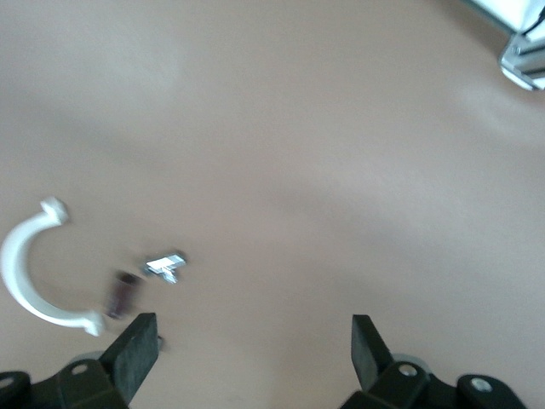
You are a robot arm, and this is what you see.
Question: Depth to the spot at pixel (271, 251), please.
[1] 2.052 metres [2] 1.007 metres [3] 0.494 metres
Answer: 3

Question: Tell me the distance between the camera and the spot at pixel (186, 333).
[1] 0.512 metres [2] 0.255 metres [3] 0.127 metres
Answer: 1

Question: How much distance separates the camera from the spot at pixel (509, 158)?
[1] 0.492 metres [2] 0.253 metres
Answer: 1

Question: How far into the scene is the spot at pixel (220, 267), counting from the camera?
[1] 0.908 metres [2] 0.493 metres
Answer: 2

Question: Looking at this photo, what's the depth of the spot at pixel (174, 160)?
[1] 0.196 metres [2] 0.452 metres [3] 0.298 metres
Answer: 2

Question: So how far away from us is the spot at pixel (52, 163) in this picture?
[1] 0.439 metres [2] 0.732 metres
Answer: 1

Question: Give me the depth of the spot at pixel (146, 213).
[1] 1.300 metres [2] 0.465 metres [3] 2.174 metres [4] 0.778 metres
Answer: 2

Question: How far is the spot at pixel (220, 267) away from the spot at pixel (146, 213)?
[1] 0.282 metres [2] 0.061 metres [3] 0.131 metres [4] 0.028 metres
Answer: 3

